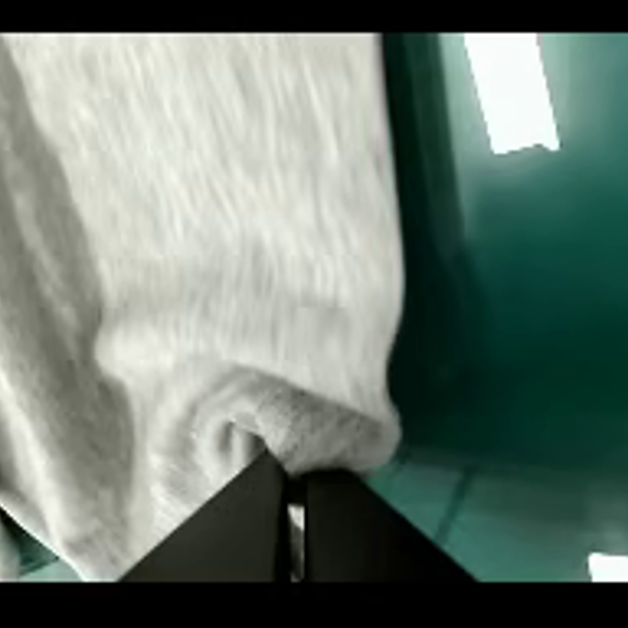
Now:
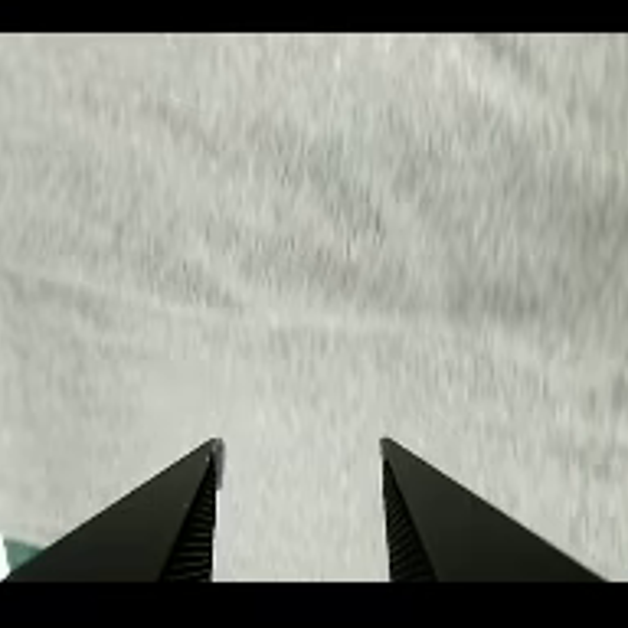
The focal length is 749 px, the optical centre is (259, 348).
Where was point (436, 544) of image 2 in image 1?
on the gripper
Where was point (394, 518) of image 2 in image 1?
on the gripper
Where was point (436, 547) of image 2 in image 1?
on the gripper
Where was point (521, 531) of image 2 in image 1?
on the gripper
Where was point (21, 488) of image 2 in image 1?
out of view
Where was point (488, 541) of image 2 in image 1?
on the gripper
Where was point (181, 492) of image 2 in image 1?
on the gripper
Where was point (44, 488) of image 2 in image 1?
out of view
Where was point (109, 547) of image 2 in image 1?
on the gripper
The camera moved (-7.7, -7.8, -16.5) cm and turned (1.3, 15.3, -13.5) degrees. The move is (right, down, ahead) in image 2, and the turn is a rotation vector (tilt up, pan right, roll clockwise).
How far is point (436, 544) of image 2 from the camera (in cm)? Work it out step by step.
In image 1: it moves with the camera, so can't triangulate
Depth: about 12.0 cm
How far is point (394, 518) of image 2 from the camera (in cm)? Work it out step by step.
In image 1: it moves with the camera, so can't triangulate
Depth: about 15.0 cm
